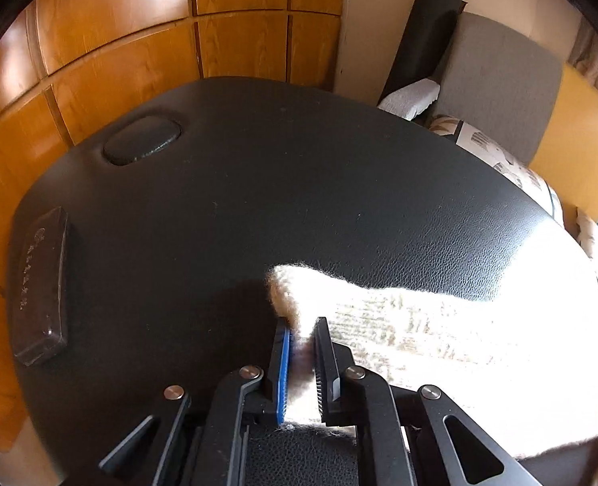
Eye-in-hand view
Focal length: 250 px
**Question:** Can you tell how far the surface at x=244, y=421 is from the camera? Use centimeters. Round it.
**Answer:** 6 cm

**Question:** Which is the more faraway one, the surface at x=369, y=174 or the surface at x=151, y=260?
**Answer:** the surface at x=369, y=174

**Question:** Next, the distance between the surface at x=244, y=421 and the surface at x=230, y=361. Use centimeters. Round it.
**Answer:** 6 cm

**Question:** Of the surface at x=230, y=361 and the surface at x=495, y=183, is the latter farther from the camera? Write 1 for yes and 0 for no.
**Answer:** 1

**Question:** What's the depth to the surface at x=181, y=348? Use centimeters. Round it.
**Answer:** 12 cm

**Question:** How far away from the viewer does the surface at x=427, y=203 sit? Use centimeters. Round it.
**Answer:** 20 cm

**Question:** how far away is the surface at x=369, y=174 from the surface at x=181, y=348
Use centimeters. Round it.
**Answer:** 21 cm

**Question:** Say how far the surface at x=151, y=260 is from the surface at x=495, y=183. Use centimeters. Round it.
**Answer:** 38 cm

